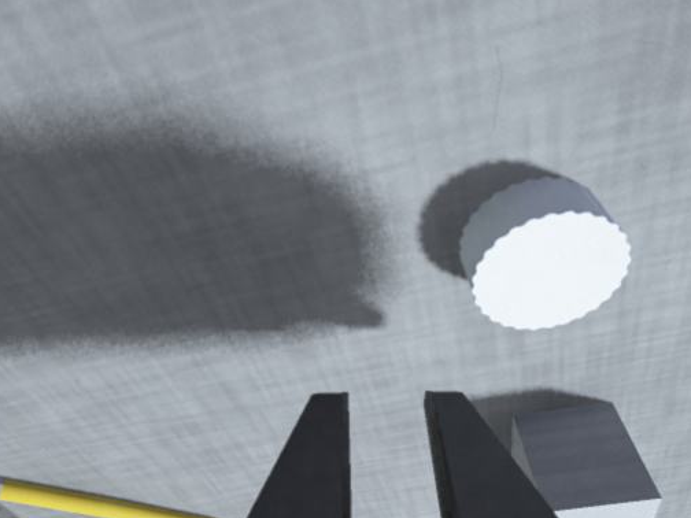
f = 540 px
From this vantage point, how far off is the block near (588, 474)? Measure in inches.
Approximately 5.7 in.
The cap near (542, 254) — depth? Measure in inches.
Approximately 4.1 in.
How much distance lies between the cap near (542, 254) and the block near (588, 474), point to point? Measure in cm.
Approximately 7.5 cm.
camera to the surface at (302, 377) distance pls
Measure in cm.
Approximately 14.5 cm.
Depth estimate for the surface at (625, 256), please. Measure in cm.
Approximately 10.6 cm.
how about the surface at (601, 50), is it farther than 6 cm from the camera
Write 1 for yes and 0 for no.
1
